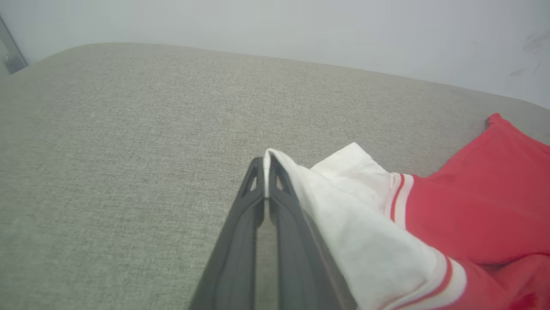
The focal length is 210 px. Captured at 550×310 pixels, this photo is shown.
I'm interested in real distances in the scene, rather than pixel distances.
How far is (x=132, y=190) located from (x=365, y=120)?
0.247 meters

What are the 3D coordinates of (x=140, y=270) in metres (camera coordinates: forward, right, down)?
(0.122, -0.079, 0.073)

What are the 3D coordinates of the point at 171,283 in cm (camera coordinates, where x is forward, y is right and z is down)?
(12.1, -6.0, 8.0)

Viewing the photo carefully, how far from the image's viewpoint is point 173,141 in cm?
19.1

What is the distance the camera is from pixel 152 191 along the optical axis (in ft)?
0.511

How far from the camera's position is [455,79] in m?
0.604

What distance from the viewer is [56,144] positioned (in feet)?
0.569

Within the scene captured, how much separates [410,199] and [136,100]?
0.286m

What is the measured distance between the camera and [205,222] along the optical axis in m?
0.145

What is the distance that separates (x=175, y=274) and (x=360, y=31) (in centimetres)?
61.6

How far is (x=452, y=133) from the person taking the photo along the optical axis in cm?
26.3

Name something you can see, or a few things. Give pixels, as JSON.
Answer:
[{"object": "sleeve", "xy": [343, 207]}]

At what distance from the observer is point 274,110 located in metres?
0.245

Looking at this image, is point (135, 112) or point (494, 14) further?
point (494, 14)

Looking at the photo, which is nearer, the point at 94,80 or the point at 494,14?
the point at 94,80

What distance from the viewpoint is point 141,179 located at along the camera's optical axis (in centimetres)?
16.1

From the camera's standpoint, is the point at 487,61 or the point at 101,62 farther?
the point at 487,61

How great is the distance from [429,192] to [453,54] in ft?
1.997
